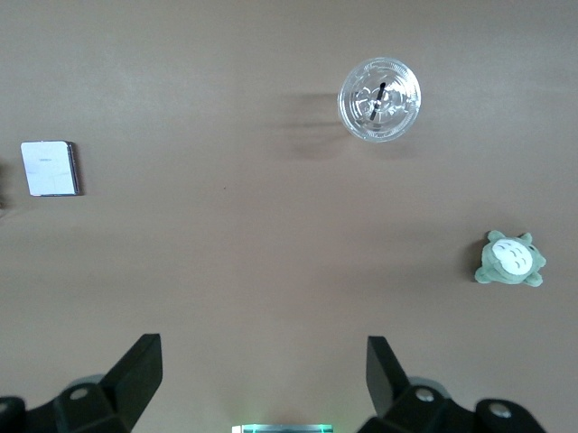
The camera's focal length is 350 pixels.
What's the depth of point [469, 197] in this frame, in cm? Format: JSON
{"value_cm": 58.7}
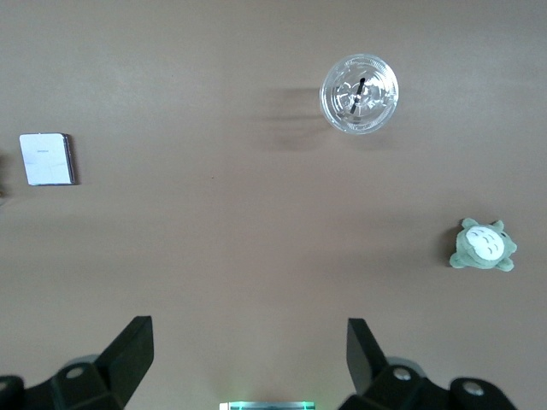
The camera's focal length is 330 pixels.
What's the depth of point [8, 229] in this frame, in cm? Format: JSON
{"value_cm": 58.7}
